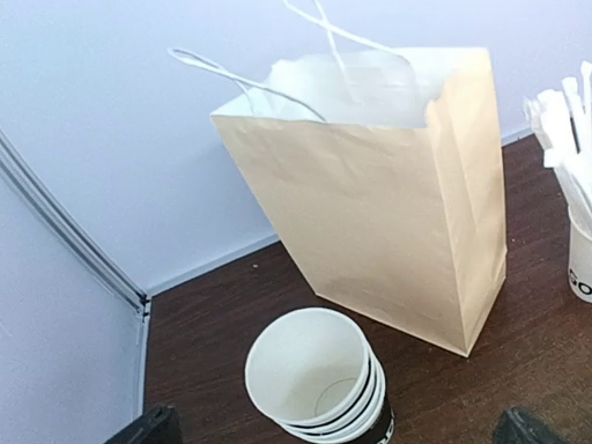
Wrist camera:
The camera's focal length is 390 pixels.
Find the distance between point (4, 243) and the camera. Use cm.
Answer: around 42 centimeters
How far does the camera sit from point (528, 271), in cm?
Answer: around 39 centimeters
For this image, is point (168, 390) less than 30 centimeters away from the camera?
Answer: no
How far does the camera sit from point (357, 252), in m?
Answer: around 0.34 meters
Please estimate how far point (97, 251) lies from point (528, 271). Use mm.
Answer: around 635 millimeters
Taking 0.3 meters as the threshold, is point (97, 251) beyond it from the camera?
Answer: yes
